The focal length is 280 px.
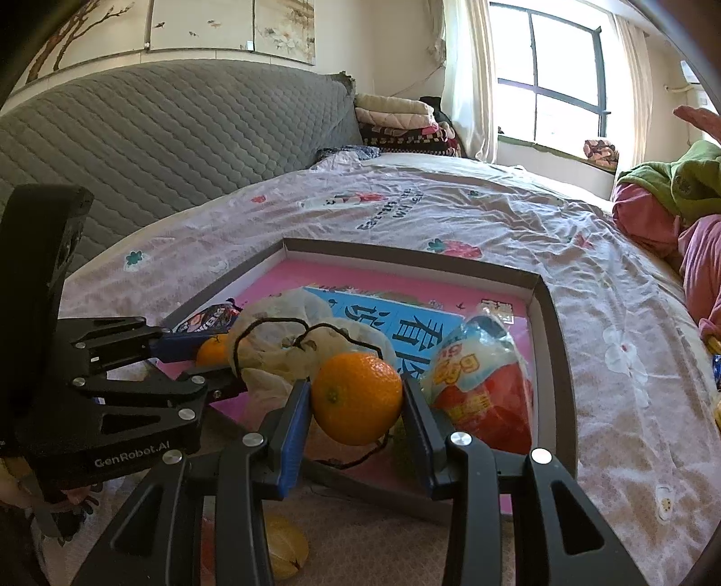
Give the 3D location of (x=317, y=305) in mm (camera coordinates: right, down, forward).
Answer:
(-23, -6, 157)

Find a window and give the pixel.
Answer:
[559,76]

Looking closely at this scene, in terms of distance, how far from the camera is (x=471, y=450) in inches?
2.68

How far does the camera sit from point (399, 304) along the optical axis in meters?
0.25

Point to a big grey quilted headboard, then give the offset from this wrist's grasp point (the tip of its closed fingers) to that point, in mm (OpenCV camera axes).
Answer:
(157,135), offset (-570, -550, 372)

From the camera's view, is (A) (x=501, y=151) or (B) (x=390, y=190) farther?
(A) (x=501, y=151)

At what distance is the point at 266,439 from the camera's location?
76 millimetres

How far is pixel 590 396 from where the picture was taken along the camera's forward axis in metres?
0.15

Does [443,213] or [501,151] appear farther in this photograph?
[501,151]

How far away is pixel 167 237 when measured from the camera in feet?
1.43

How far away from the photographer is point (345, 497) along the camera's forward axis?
0.385ft

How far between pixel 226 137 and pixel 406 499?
1043mm

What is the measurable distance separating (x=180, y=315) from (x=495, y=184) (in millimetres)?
765

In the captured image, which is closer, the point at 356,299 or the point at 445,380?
the point at 445,380

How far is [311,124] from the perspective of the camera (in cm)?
109.4

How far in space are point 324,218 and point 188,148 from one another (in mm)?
596

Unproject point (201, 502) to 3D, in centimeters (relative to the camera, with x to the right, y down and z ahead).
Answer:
(-4.9, 5.8, 6.1)

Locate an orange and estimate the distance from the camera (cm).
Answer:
(355, 397), 10.1 cm

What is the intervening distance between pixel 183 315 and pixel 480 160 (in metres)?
2.47

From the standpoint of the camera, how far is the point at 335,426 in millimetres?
102
